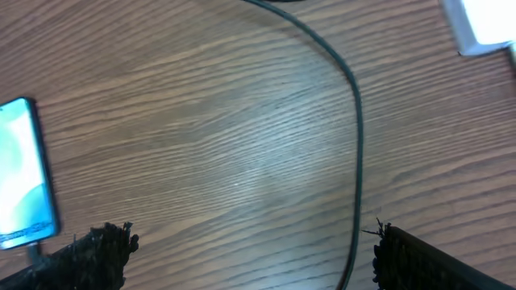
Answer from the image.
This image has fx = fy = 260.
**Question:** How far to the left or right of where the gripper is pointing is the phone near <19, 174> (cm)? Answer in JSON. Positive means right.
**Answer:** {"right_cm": -26.2}

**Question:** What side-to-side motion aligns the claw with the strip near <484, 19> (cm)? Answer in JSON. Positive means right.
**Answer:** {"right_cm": 16.6}

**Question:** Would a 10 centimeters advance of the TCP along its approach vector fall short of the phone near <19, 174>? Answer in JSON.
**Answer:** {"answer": true}

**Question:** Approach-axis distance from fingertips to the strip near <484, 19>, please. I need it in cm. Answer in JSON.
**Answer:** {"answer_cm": 14.0}

